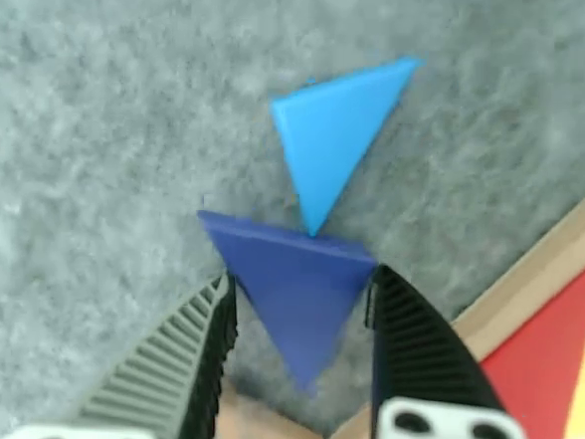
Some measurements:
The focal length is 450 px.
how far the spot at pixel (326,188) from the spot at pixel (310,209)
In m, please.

About 0.007 m.

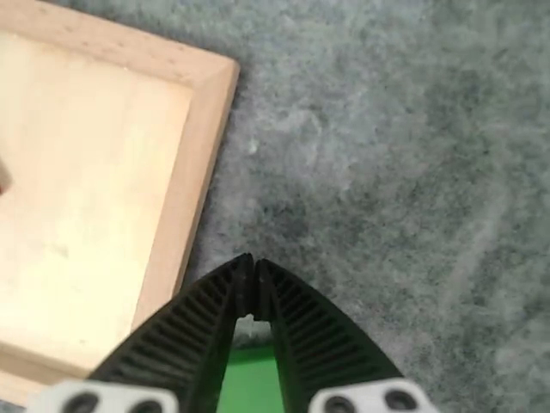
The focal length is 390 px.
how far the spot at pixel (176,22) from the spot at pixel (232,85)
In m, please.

About 0.026 m.

